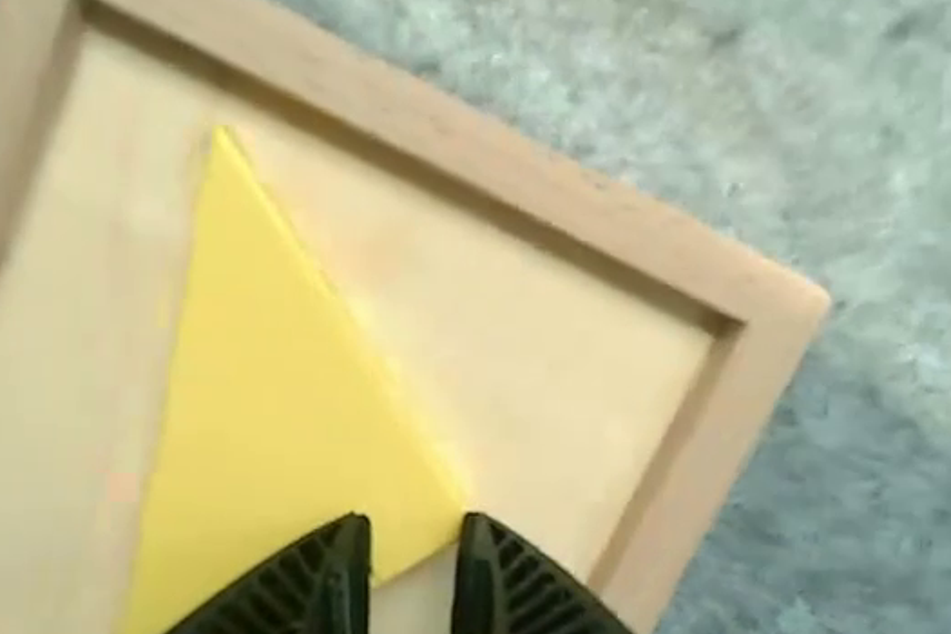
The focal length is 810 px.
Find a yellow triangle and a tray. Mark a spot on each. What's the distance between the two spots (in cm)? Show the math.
Yellow triangle: at (274, 421), depth ≈ 11.9 cm
Tray: at (419, 124), depth ≈ 10.9 cm
Offset in the image plane ≈ 4.5 cm
Depth offset = 11.9 - 10.9 = 1.0 cm
Distance = √(offset in the image plane² + depth offset²) = √(4.5² + 1.0²) = 4.6 cm
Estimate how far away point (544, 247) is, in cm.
11.7
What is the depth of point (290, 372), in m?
0.119
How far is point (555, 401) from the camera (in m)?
0.122
